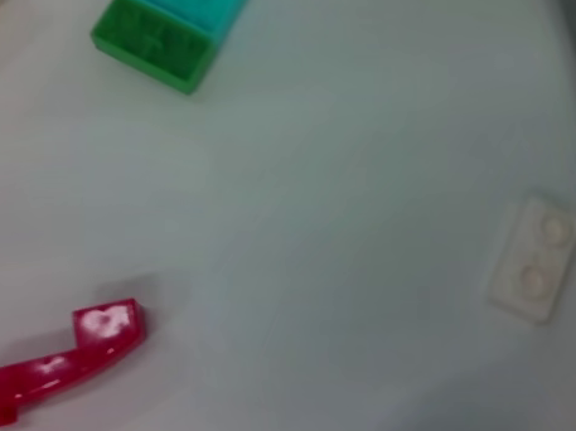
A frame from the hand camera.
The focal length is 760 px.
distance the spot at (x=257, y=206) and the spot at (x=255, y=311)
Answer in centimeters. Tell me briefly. That's roughly 3.1 centimeters.
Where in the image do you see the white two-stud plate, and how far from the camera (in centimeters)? (x=533, y=260), 21.3 centimeters
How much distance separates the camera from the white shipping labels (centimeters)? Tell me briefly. I'd need a view that shows the white shipping labels, and this one doesn't.
